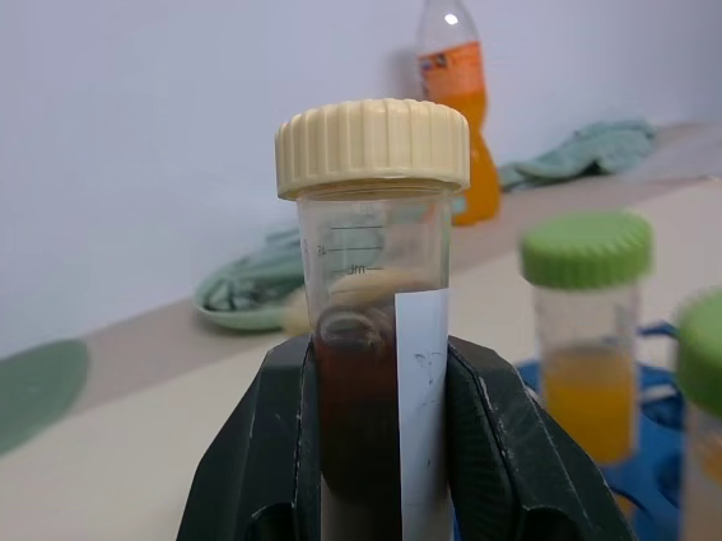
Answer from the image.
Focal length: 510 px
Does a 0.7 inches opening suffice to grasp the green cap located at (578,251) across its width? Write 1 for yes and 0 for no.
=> 0
